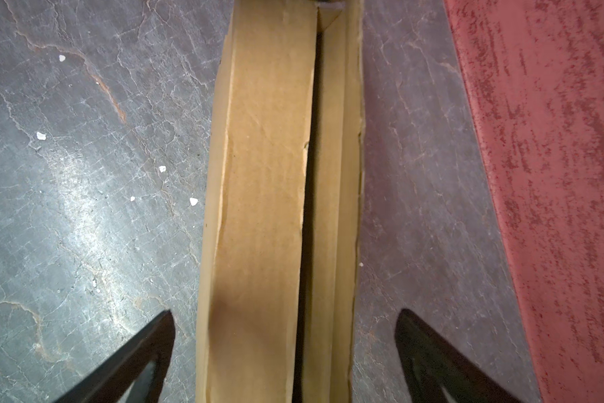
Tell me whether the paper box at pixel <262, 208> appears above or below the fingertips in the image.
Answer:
In the image, the paper box at pixel <262, 208> is above the fingertips.
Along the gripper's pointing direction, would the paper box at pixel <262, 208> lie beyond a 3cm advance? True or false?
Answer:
true
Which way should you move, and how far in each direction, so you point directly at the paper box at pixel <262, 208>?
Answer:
Just 1.2cm left and 2.5cm up.
